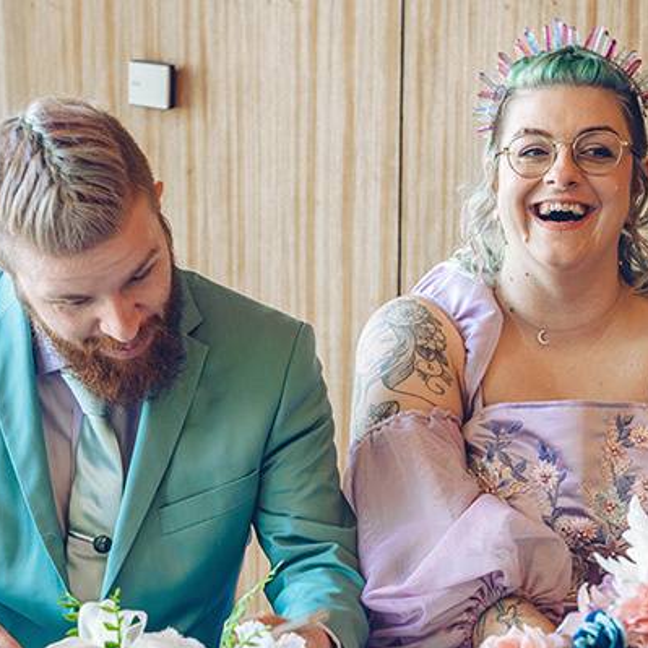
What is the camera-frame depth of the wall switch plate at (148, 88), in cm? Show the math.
Edges: (152, 60), (152, 109)
Real size parallel to the image plane: about 11.5 cm
Size in the image = 109 - 60 = 49 px
Focal length: about 1360 px
Distance = focal length * real size / size in the image = 1360 * 11.5 / 49 = 319.2 cm
